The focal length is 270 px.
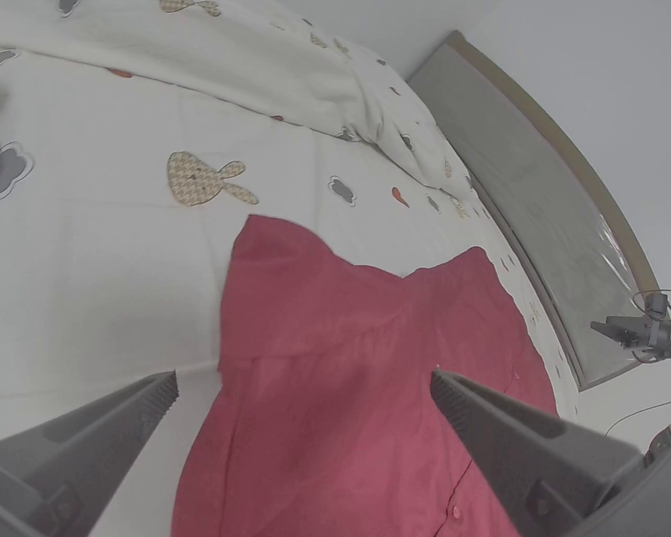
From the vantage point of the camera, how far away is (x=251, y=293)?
10.9 cm

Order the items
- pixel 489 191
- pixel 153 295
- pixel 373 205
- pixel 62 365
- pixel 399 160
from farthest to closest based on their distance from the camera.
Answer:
pixel 489 191 > pixel 399 160 > pixel 373 205 > pixel 153 295 > pixel 62 365

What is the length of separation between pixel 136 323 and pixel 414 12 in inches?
48.58

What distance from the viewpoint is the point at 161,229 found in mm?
159

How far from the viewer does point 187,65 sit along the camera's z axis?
0.23 metres

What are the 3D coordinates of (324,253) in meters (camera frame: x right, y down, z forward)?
(-0.005, -0.008, 0.140)

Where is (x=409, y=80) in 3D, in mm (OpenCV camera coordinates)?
(376, -878, 1091)

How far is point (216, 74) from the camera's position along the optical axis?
25.9 cm

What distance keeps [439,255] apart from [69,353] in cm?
45.0

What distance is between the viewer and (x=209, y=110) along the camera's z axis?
25.0 centimetres

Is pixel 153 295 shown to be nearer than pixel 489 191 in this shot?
Yes

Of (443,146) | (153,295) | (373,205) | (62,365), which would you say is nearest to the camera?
(62,365)

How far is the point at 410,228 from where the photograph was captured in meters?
0.41

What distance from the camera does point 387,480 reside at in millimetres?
167

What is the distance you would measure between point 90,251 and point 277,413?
140 mm

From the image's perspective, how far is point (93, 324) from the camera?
10.8 centimetres

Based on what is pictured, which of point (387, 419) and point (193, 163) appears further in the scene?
point (193, 163)

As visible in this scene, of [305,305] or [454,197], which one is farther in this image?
[454,197]

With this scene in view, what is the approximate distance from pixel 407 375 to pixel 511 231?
0.97m

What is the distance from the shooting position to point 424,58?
3.286 feet

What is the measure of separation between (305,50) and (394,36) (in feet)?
2.68

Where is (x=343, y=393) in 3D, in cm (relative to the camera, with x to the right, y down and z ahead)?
(0.5, 6.5, 13.4)

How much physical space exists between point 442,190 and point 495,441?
0.66m
